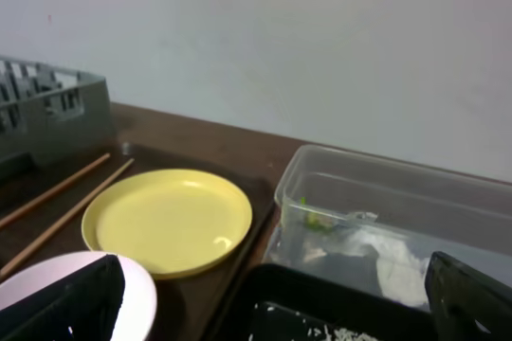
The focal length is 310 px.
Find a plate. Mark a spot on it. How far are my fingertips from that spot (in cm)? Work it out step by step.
Where the fingertips would meet: pixel (267, 282), depth ≈ 9.5 cm
Plate: pixel (169, 218), depth ≈ 37.0 cm
Forward = object depth − fingertip depth = 37.0 − 9.5 = 27.5 cm
Right of the fingertips ≈ -11.9 cm
Down from the fingertips ≈ 2.4 cm
Straight-line distance = √(forward² + right² + down²) = √(27.5² + (-11.9)² + 2.4²) = 30.1 cm
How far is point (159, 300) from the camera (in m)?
0.273
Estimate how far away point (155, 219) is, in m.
0.366
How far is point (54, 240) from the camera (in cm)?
32.2
